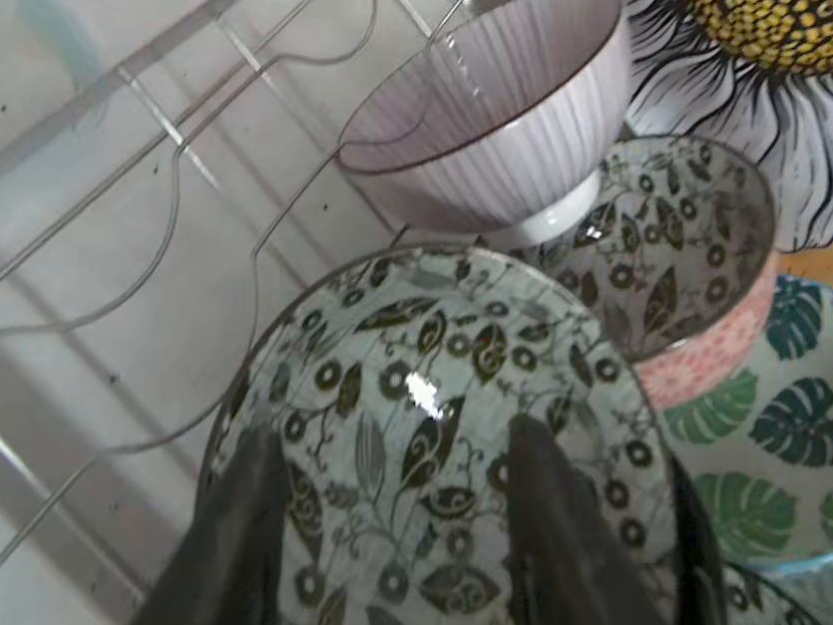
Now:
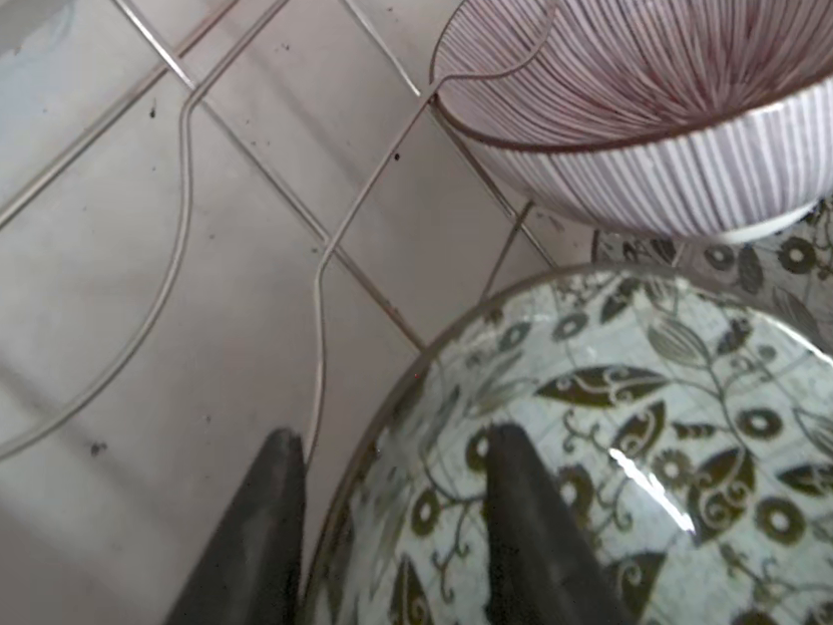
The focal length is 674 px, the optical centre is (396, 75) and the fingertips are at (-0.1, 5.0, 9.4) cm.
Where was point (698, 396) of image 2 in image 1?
[460, 302]
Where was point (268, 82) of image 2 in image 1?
[232, 152]
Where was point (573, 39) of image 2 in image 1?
[442, 119]
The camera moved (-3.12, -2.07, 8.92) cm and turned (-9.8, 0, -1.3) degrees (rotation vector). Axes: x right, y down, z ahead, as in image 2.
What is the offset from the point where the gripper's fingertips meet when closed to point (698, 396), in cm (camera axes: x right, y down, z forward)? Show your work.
In image 1: (460, 302)
Lens distortion: small
With the camera's turn undone = (460, 302) rotated by (9.8, 0, 1.3) degrees = (454, 181)
Disparity in x = 454 - 698 = -244 px
Pixels from centre = 454 - 396 = 58 px
Depth = (focal length × move right - pixels from centre × move ahead) / disparity = (674 × (-3.12) - 58 × 8.92) / (-244) = (-2102.88 - 517.36) / (-244) = -2620.24 / (-244) = 10.7 cm
Right of the camera ≈ 4.8 cm
Down from the camera ≈ 4.7 cm
Offset = (right, down, depth) - fingertips = (4.8, 4.7, 10.7) - (-0.1, 5.0, 9.4) = (4.9, -0.3, 1.3) cm
Between the fingers? maybe
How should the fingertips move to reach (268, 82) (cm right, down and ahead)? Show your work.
In image 1: (232, 152)
Lens distortion: small, but non-square pixels can throw off triangulation
Depth by eye ≈ 18.0 cm
Right of the camera = (x - centre x) × depth / focal length = (268 - 396) × 18.0 / 674 = -3.4 cm
Down from the camera = (y - centre y) × depth / focal length = (82 - 75) × 18.0 / 674 = 0.2 cm
Offset = (right, down, depth) - fingertips = (-3.4, 0.2, 18.0) - (-0.1, 5.0, 9.4) = (-3.3, -4.8, 8.6) cm
Between the fingers? no
